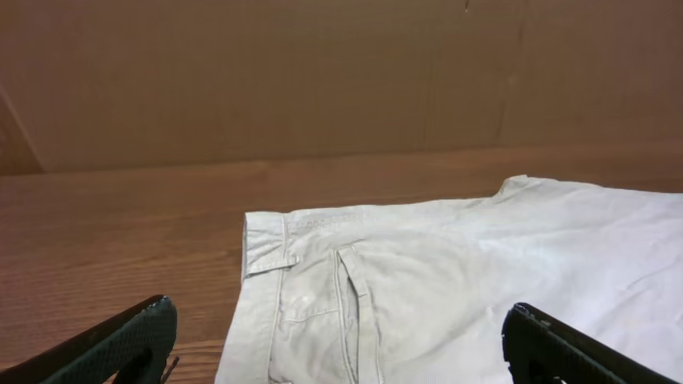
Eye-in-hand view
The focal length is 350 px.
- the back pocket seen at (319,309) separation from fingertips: 20.6 centimetres.
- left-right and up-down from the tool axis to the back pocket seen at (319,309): Left by 1.9 centimetres and down by 14.3 centimetres.
